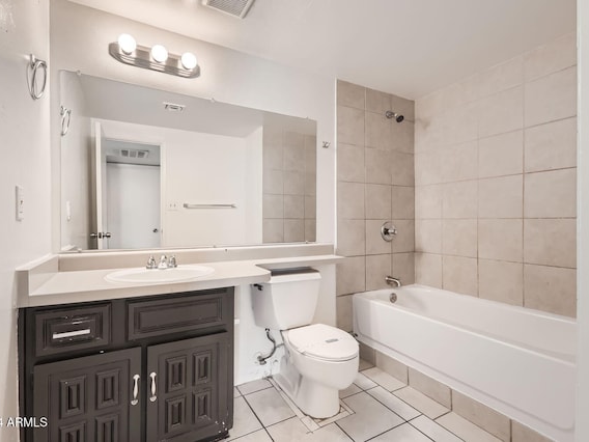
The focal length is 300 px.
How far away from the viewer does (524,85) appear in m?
2.06

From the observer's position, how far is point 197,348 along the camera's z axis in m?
1.48

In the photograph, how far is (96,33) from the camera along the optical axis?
5.68 feet

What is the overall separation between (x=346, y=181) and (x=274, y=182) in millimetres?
635

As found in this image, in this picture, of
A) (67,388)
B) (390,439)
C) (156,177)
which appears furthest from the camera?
(156,177)

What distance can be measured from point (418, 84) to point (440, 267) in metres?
1.61

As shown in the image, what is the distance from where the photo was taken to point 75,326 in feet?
4.13

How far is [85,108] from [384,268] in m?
2.45

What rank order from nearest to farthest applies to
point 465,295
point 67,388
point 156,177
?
1. point 67,388
2. point 156,177
3. point 465,295

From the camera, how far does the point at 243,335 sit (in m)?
2.14

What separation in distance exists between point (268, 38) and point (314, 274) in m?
1.59

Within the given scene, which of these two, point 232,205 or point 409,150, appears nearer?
point 232,205

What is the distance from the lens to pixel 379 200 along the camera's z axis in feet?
8.75

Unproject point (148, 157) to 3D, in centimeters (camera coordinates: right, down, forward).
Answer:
(-89, -39, 188)

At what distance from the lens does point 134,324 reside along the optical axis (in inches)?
53.4

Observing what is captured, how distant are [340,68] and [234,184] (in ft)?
4.01

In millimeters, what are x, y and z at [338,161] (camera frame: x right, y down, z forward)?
(370, -494, 2481)

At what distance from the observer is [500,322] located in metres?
2.17

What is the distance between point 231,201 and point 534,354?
192 cm

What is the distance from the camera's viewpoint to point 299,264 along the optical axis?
216 cm

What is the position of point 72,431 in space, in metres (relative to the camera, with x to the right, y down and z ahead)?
(-0.90, 0.85, 1.26)

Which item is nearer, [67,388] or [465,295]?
[67,388]
